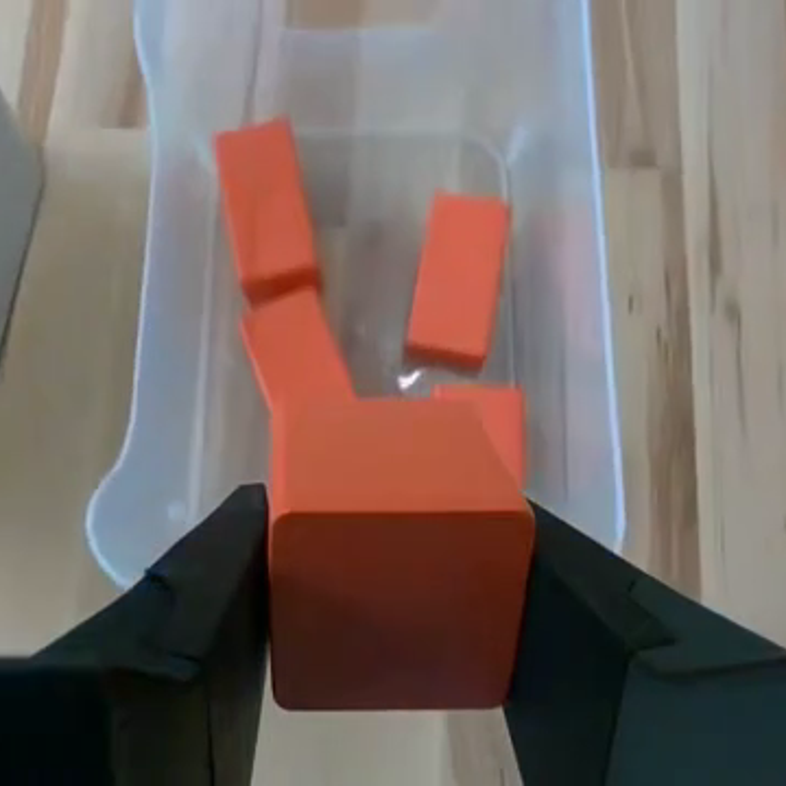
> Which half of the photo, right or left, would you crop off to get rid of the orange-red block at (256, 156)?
left
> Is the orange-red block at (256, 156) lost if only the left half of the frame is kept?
no
